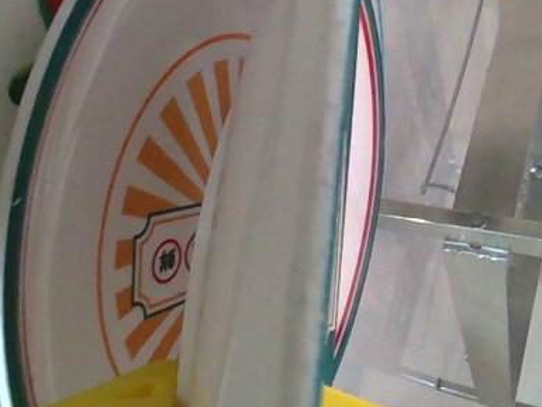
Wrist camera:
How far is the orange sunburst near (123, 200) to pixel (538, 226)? Around 218 millimeters, point to point.
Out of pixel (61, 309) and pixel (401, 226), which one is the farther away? Looks like pixel (401, 226).
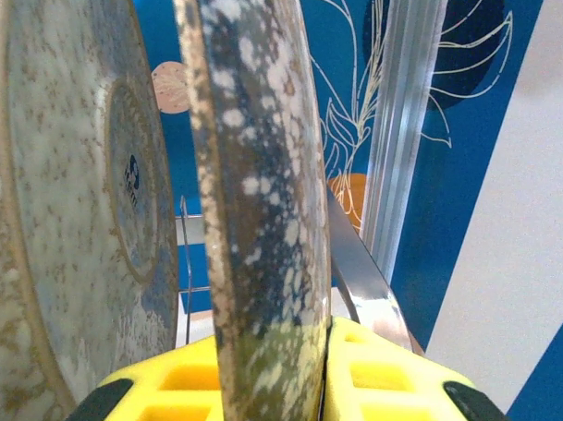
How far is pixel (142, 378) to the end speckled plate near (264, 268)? Around 35 millimeters, point to point.
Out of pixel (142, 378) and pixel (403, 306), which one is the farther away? Looks like pixel (403, 306).
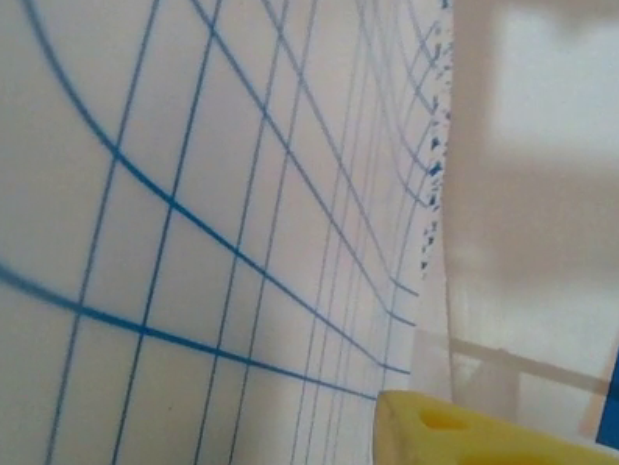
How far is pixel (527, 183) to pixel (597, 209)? Around 45 millimeters, point to point.
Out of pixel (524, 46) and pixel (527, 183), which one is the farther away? Looks like pixel (527, 183).
